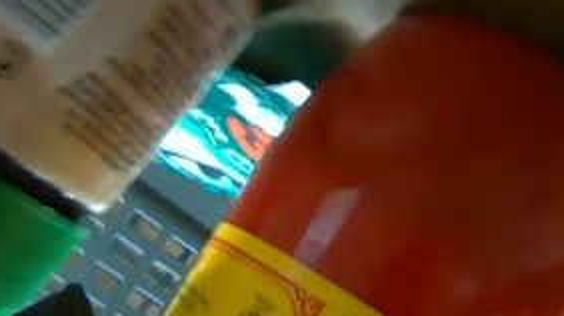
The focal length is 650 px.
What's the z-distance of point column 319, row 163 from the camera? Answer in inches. Approximately 3.7 in.
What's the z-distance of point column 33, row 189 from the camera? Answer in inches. Approximately 4.8 in.
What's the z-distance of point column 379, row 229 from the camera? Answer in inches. Approximately 3.4 in.
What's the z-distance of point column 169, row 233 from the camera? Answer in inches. Approximately 21.4 in.
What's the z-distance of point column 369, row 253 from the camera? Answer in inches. Approximately 3.4 in.
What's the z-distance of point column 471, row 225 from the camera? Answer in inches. Approximately 3.3 in.
